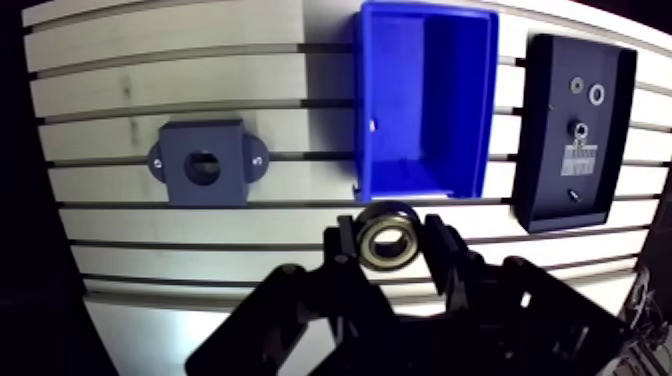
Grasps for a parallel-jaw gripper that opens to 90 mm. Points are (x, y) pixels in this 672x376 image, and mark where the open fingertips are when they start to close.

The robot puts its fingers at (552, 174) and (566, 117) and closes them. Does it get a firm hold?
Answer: No

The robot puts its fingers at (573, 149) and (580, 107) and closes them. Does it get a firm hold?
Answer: Yes

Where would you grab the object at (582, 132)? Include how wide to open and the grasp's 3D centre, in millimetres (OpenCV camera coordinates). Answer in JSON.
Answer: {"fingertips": [[569, 146], [581, 112]], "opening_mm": 40, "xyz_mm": [273, -67, 342]}

